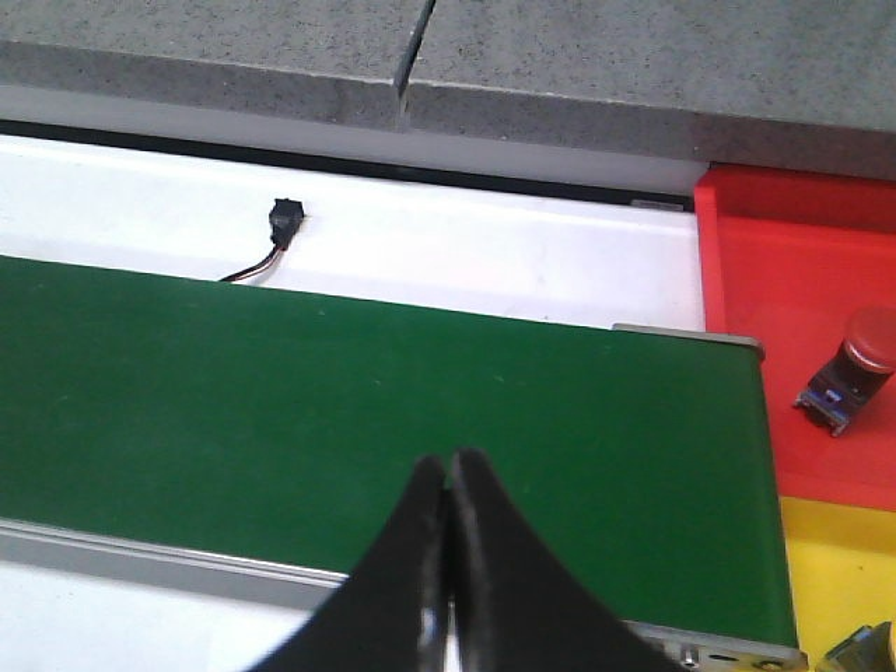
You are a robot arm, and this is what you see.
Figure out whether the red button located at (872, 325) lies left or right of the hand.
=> right
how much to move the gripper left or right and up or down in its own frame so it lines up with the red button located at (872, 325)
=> right by 21.7 centimetres, then down by 5.8 centimetres
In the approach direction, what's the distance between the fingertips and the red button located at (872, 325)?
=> about 24.0 centimetres
